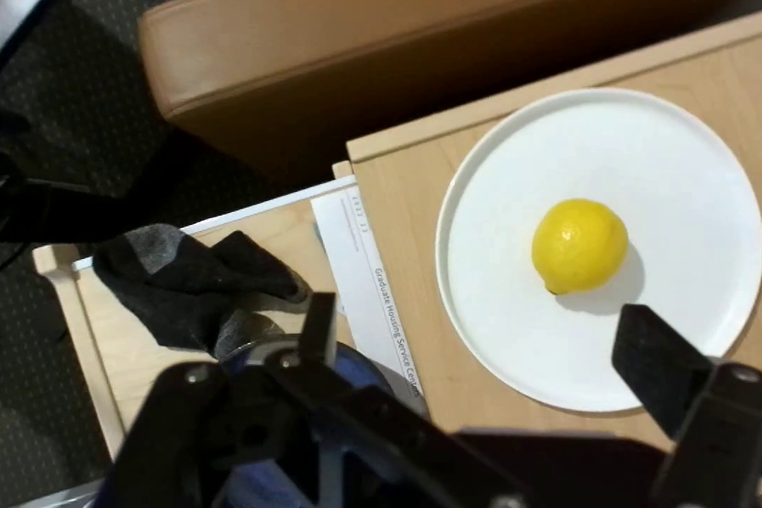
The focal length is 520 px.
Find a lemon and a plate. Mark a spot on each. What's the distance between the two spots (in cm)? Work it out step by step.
Lemon: pixel (579, 245), depth: about 37.3 cm
Plate: pixel (676, 205), depth: about 42.8 cm
Difference in the image plane: about 10.6 cm
Depth difference = 42.8 - 37.3 = 5.5 cm
Straight-line distance = sqrt(difference in the image plane^2 + depth difference^2) = sqrt(10.6^2 + 5.5^2) = 11.9 cm
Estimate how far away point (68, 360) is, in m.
1.175
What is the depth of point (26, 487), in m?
1.191
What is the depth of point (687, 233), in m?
0.430
